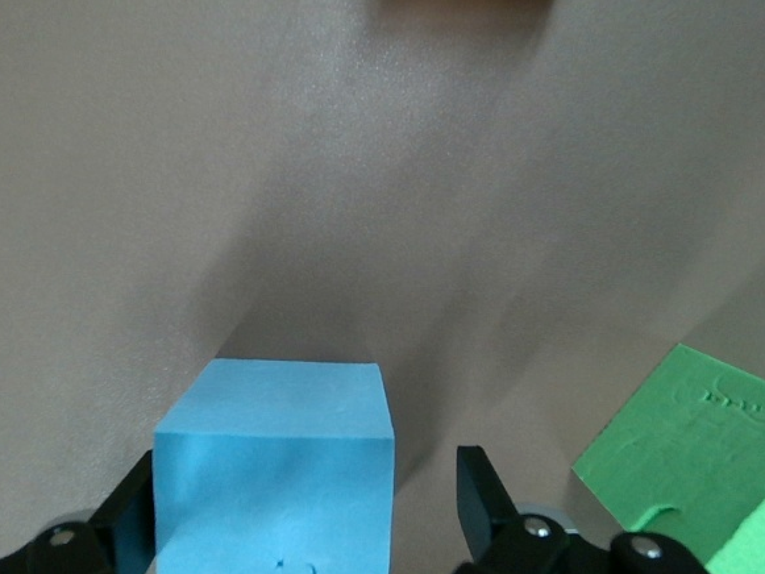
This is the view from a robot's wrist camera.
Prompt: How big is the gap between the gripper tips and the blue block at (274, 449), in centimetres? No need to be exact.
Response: 5

